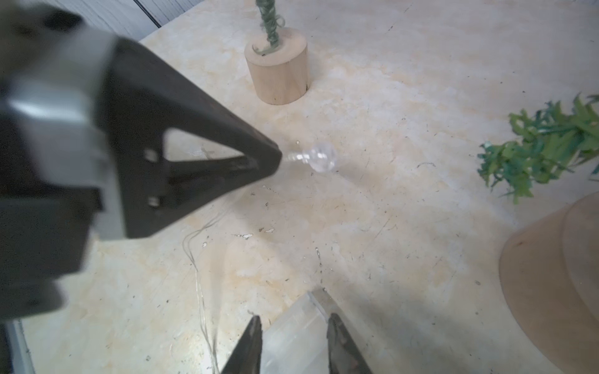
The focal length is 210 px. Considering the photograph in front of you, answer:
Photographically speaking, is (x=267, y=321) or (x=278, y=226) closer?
(x=267, y=321)

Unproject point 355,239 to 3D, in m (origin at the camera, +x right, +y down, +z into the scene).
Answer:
(0.052, 0.033, 0.182)

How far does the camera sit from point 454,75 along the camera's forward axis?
0.252 metres

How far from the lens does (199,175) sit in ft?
0.363

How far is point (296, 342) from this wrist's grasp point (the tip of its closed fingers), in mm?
76

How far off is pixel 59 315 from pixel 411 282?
30.9 centimetres

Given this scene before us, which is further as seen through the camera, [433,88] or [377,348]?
[433,88]

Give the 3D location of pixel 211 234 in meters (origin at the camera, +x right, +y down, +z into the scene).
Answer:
(-0.081, 0.032, 0.204)

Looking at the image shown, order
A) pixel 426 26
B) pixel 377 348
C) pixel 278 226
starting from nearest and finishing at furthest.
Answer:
pixel 377 348
pixel 278 226
pixel 426 26

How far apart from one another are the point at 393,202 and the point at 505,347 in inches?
4.52

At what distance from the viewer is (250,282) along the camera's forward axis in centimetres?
17.9

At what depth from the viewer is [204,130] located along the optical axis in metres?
0.078

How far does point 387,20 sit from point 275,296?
0.397 metres

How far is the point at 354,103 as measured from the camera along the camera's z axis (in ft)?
0.834

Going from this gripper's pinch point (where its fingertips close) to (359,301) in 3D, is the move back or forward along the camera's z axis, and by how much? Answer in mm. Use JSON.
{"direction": "forward", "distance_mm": 65}

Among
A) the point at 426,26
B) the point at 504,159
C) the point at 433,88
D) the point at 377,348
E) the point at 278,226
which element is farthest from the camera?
the point at 426,26

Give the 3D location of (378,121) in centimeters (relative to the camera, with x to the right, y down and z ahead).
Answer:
(9.4, -8.1, 23.6)

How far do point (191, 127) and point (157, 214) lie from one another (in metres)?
0.040

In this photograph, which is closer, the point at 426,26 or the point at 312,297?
the point at 312,297

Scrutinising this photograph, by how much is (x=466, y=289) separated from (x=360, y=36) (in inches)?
13.06

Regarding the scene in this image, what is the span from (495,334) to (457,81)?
0.806ft

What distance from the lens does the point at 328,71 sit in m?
0.288

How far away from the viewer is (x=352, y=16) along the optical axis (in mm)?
341

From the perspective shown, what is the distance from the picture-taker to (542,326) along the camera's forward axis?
130 millimetres

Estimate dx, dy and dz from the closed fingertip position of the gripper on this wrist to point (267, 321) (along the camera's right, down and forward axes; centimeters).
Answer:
(-2.3, 3.9, 6.9)

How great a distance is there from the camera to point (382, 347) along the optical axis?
14.6 centimetres

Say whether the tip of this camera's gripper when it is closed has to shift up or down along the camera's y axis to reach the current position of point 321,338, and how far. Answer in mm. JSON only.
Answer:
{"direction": "down", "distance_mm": 44}
